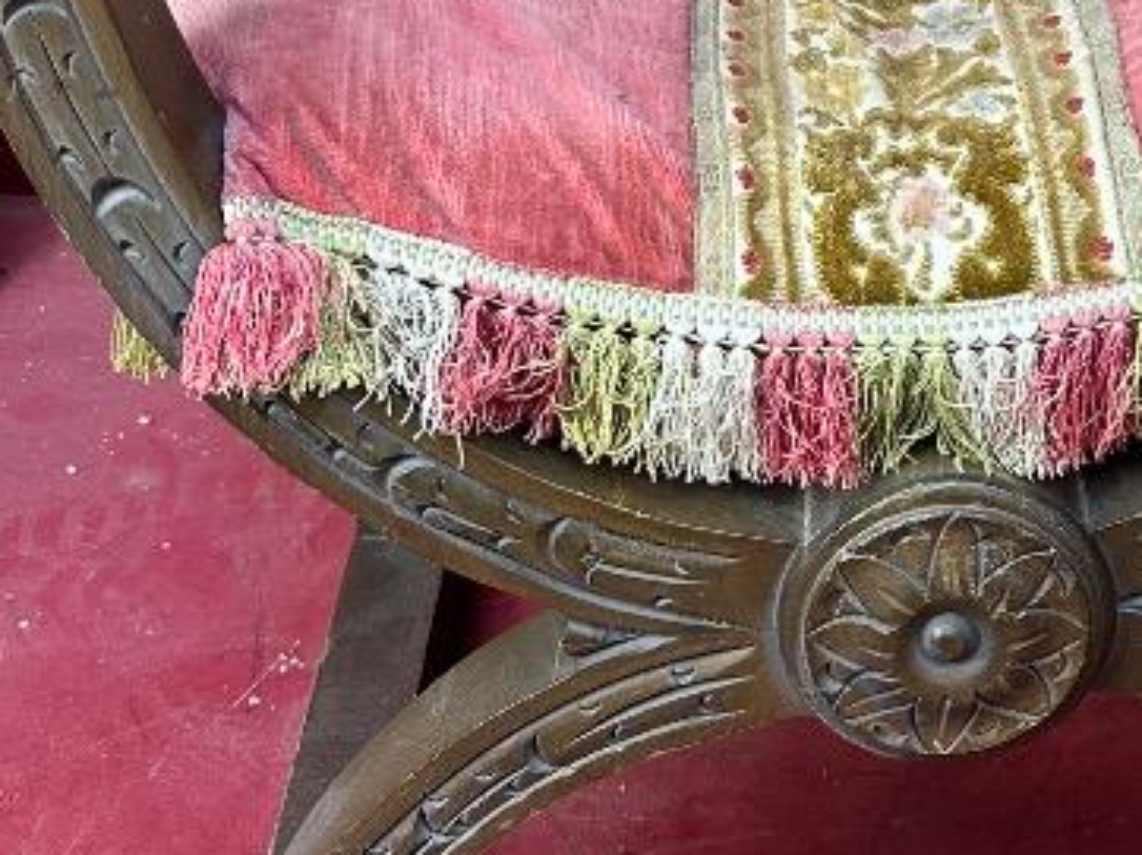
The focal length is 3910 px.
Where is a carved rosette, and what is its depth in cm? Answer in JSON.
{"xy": [944, 619], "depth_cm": 125.5}
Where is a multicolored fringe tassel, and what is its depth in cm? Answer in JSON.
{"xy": [925, 361], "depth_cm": 121.8}
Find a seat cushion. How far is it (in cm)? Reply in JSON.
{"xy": [913, 108], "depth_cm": 128.7}
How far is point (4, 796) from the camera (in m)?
1.520
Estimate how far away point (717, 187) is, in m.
1.245
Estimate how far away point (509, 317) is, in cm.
120.4
